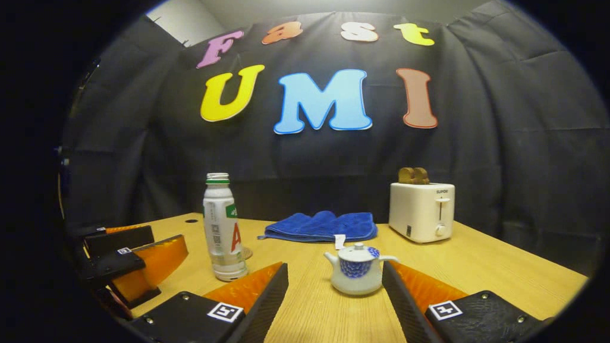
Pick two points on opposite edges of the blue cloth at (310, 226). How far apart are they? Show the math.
Real span ≈ 31.9 cm
Endpoints: (267, 226), (376, 226)
Span in pixels = 376 − 267 = 109 px
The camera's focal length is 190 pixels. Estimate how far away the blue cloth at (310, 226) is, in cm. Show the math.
Depth = focal length × real span ÷ span in pixels = 190 × 31.9 ÷ 109 = 55.6 cm
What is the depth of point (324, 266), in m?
0.342
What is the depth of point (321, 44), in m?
0.677
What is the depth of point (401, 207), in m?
0.522
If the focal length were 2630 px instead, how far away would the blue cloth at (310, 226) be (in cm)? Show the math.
Depth = focal length × real span ÷ span in pixels = 2630 × 31.9 ÷ 109 = 769.7 cm
